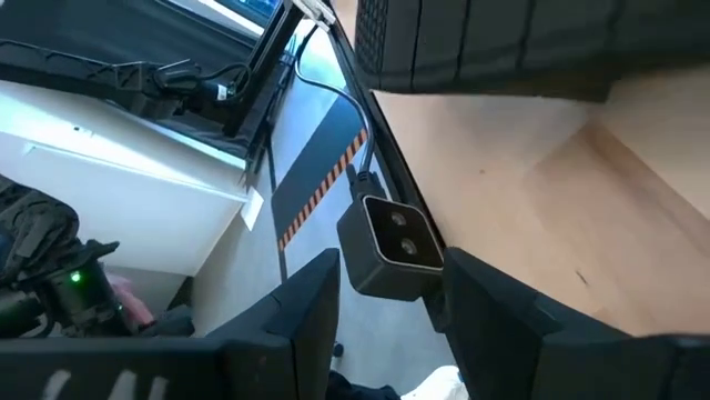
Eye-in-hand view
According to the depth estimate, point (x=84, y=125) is 2.43 meters from the camera.
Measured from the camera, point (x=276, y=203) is 2.46 meters away.
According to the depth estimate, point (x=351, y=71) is 0.34 meters from the camera.
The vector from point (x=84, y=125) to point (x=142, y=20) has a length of 0.84 meters.
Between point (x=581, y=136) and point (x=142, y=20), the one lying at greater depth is point (x=142, y=20).
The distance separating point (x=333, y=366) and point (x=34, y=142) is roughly 2.25 meters.
